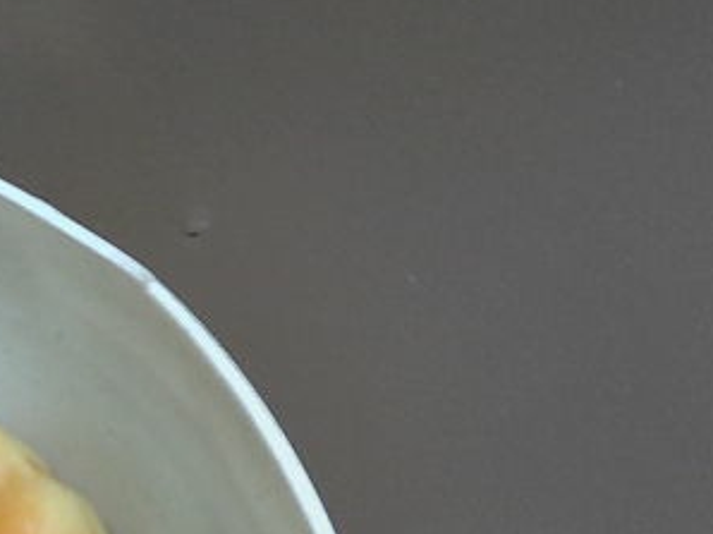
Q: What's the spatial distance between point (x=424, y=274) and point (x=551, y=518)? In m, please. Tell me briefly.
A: About 0.050 m, straight-line.
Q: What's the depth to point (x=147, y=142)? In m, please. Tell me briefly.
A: It's about 0.223 m away.
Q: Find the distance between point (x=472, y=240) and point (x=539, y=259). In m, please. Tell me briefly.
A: That's roughly 0.013 m.
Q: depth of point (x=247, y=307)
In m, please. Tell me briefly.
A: Depth: 0.219 m.
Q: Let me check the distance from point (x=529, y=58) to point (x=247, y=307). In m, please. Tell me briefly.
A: Close to 0.073 m.
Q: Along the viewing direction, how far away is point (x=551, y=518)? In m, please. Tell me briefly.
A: Estimated at 0.209 m.
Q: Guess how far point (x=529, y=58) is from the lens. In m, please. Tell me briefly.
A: The depth is 0.211 m.
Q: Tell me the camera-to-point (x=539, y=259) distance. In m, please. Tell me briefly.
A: Estimated at 0.210 m.
